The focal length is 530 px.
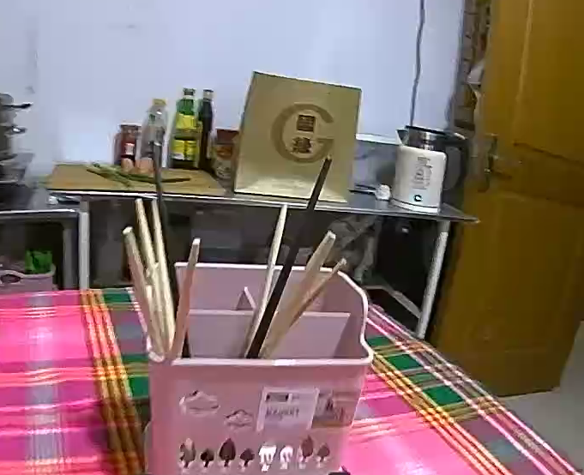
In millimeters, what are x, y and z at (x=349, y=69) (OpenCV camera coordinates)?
(205, -591, 1768)

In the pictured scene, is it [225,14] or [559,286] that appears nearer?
[225,14]

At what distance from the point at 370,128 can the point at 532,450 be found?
5.038ft

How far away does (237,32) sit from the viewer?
1618 millimetres

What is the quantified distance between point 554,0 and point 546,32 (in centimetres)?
13.2

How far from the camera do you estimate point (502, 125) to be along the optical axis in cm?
157.3

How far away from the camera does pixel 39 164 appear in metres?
1.510

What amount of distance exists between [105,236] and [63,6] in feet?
2.454

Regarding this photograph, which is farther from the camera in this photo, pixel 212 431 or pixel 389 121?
pixel 389 121

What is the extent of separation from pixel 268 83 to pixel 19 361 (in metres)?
0.967

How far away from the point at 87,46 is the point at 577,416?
89.47 inches

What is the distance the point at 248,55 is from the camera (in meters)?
1.648

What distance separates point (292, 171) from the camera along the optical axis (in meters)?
1.339

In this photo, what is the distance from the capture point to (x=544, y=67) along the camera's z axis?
5.159ft

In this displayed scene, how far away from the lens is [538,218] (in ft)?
5.683

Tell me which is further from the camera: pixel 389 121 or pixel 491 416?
pixel 389 121

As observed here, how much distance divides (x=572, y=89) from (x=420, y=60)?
0.560 m

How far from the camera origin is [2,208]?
109.1 cm

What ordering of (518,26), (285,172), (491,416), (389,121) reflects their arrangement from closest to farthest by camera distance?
(491,416) → (285,172) → (518,26) → (389,121)

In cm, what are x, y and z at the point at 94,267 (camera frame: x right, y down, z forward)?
(-57.6, 7.6, 147.7)

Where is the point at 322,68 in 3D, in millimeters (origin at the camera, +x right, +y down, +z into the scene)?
(112, -581, 1737)

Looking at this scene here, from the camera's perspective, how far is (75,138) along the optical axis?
1.533 meters

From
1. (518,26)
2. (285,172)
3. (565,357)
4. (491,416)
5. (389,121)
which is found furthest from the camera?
(565,357)
